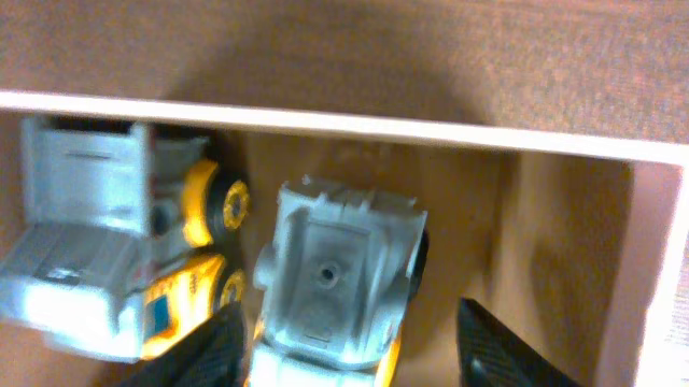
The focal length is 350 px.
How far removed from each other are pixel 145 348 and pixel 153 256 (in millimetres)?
34

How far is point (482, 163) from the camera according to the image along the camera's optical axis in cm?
15.8

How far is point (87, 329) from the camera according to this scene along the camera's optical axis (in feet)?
0.369

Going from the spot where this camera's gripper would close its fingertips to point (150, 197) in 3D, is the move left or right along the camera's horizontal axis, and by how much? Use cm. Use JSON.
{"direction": "left", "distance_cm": 6.5}

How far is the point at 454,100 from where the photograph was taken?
6.20 inches

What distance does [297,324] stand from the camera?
0.106 m

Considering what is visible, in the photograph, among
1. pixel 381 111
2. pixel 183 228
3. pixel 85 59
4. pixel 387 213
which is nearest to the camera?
pixel 387 213

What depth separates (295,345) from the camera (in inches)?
4.21

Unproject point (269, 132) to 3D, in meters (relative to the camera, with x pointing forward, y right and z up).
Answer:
(0.170, -0.035, 0.029)

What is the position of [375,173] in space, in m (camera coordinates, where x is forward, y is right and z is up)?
(0.165, 0.016, 0.009)

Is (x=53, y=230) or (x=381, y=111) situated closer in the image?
(x=53, y=230)

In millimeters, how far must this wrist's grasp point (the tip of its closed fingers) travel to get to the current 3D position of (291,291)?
20

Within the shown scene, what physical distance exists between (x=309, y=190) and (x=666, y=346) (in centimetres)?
17.8

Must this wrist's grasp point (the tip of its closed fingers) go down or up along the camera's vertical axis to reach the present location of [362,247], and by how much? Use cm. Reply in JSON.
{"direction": "up", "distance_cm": 1.9}

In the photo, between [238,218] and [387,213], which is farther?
[238,218]

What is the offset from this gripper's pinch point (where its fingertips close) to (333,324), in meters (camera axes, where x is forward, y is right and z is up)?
(0.010, -0.002, -0.005)

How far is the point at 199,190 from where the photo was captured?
14.1 centimetres

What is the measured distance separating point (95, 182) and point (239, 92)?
0.259 feet

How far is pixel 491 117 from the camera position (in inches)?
6.14

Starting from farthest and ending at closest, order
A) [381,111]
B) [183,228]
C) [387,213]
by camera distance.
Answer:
[381,111]
[183,228]
[387,213]

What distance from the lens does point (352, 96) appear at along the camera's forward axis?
6.48 inches

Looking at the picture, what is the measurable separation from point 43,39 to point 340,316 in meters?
0.216

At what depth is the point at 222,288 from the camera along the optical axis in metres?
0.157

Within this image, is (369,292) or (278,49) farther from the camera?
(278,49)

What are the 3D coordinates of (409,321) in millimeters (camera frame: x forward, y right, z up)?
(172, 34, -64)

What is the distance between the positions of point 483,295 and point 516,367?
0.111 metres

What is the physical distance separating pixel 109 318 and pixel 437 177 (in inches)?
5.43
